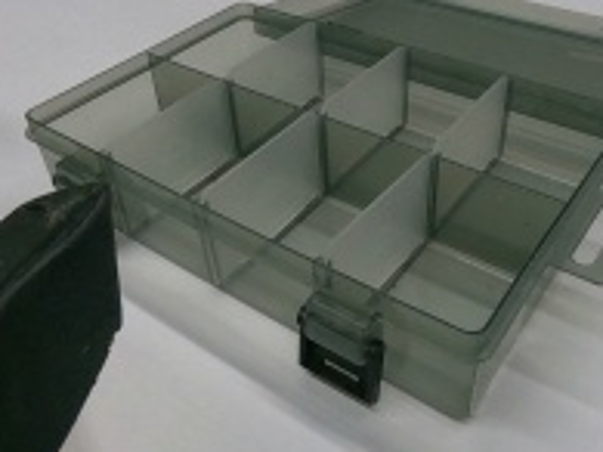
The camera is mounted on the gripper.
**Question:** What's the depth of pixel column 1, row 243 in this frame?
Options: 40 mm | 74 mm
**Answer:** 74 mm

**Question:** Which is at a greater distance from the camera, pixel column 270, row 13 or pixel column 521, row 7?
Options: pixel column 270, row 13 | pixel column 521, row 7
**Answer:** pixel column 521, row 7

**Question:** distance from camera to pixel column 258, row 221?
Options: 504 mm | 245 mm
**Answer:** 245 mm

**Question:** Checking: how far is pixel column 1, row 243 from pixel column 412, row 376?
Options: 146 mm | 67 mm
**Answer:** 146 mm

